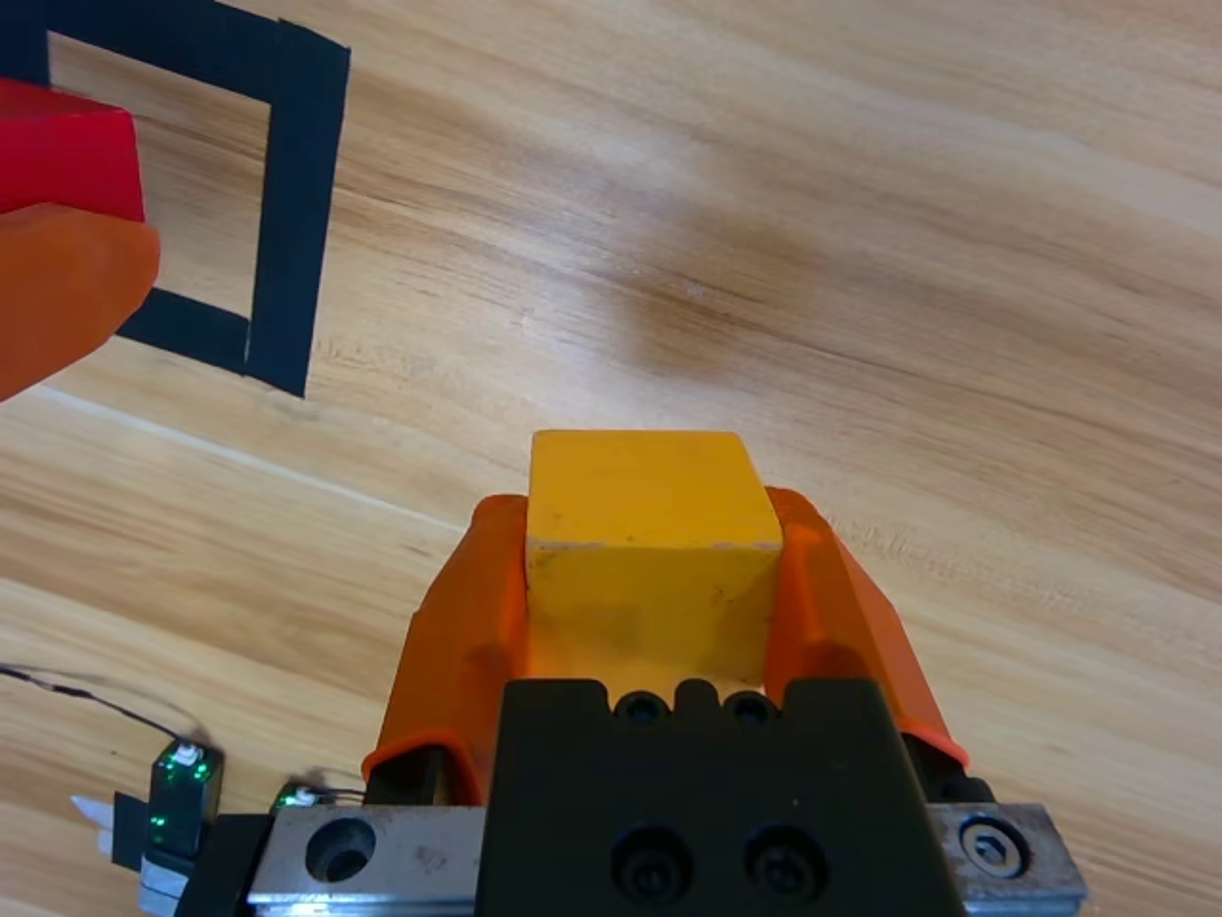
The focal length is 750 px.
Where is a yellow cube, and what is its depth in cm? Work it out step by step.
Location: (652, 526)
Opposite edges: (527, 566), (776, 566)
Span in pixels = 776 − 527 = 249 px
Real span ≈ 4.0 cm
Distance from the camera = focal length × real span / span in pixels = 750 × 4.0 / 249 = 12.0 cm
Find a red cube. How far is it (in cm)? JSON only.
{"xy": [65, 144], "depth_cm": 15.3}
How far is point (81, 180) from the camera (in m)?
0.158
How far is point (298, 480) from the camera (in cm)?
25.2
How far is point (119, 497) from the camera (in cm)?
26.5
